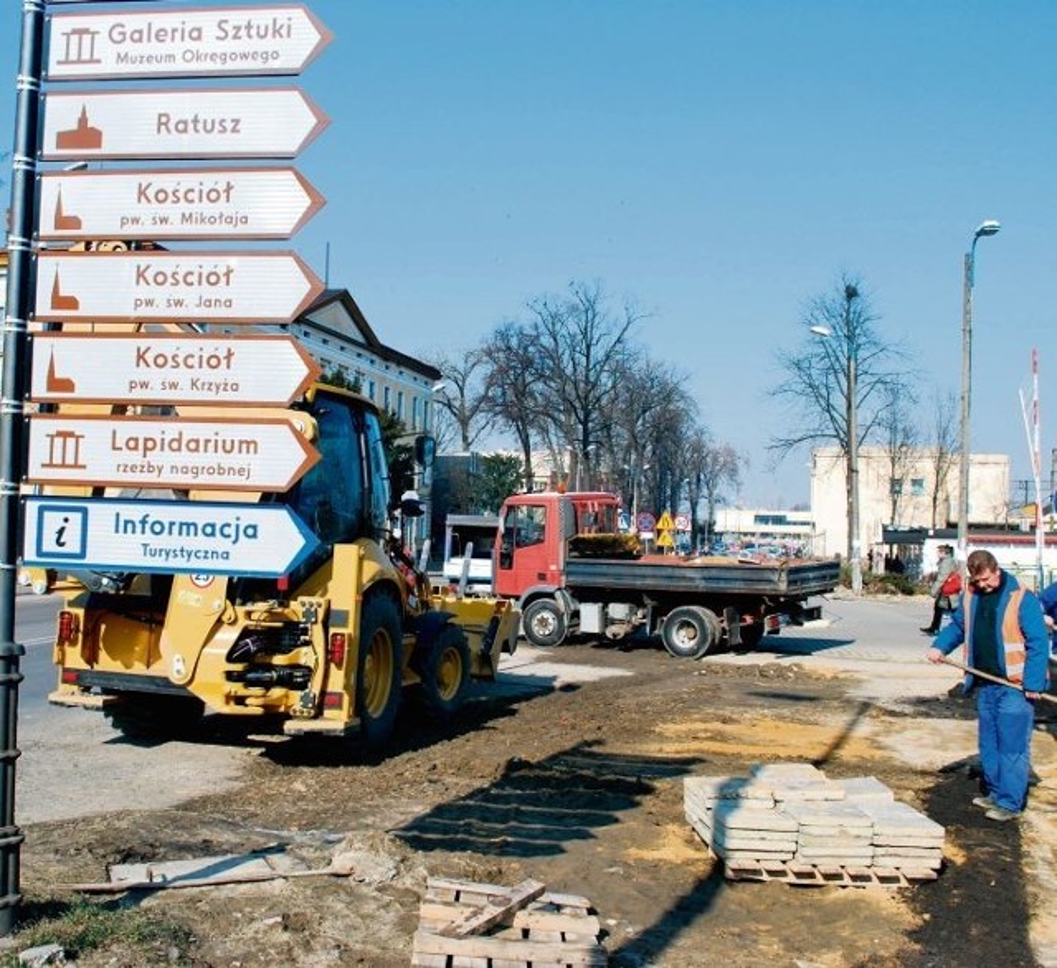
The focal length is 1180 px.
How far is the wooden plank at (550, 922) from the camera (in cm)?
514.1
